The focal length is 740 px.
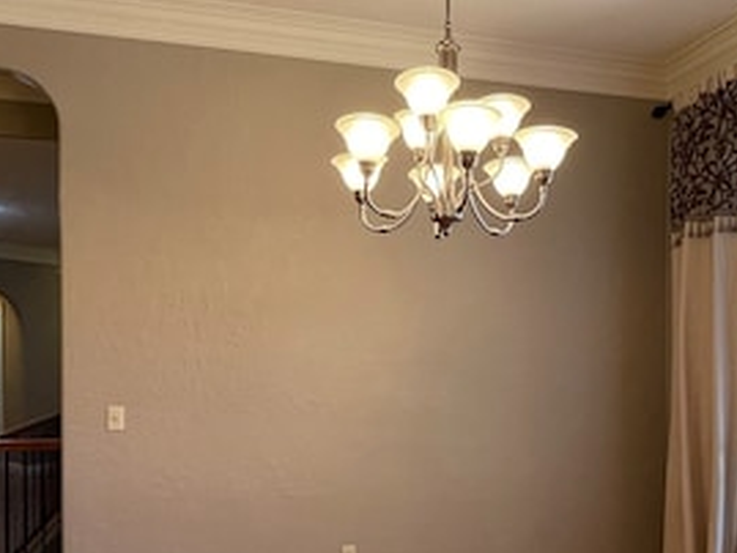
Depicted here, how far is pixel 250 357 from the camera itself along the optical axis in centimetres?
368

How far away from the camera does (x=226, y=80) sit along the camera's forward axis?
3788mm

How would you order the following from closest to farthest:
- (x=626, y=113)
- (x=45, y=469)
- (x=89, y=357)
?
(x=89, y=357) < (x=626, y=113) < (x=45, y=469)

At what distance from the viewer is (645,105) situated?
14.2 ft

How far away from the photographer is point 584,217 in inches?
165

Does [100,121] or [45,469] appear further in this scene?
[45,469]

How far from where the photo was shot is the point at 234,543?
3575mm

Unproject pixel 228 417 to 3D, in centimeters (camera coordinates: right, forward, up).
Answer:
(-68, 363, -71)

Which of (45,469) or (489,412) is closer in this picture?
(489,412)

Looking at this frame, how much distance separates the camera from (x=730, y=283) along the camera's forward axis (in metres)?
3.59

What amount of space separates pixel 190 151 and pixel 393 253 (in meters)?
1.11

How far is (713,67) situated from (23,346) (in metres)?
9.21

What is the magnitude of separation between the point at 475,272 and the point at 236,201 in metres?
1.30

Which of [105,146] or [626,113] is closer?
[105,146]

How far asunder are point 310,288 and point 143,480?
48.2 inches

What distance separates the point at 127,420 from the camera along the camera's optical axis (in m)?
3.53

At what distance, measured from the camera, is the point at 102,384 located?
3515mm

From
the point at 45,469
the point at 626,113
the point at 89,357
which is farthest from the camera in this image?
the point at 45,469

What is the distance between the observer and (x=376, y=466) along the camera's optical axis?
3.79 meters

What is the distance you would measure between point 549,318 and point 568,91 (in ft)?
4.21

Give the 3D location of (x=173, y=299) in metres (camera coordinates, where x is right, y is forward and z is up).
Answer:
(-0.92, 3.63, -0.13)

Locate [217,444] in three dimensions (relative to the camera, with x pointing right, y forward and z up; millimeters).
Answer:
(-727, 3608, -837)

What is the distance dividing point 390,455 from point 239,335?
3.27 ft
